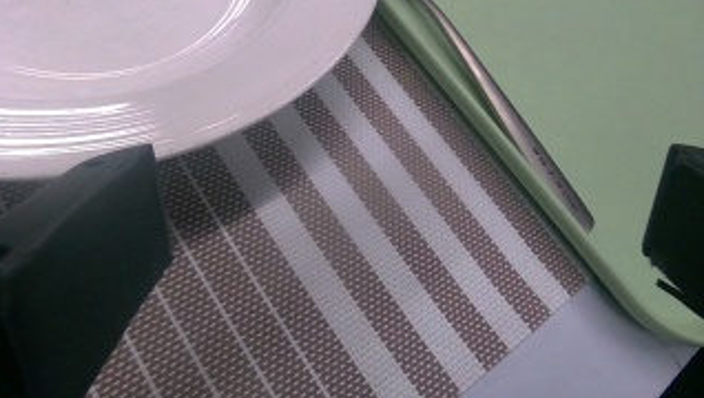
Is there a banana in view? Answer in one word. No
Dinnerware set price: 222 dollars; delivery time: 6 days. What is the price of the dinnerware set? The dinnerware set costs 222 dollars.
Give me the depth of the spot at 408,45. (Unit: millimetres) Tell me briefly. Looks like 206 mm.
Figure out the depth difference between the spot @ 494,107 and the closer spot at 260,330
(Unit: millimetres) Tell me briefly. About 49 mm further away.
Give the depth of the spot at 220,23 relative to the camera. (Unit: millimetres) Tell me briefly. About 186 mm from the camera.
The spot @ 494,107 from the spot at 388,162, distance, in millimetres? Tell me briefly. Around 53 mm, point to point.
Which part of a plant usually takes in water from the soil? The roots usually take in water from the soil.
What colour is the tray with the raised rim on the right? Light green
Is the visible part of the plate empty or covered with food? Empty
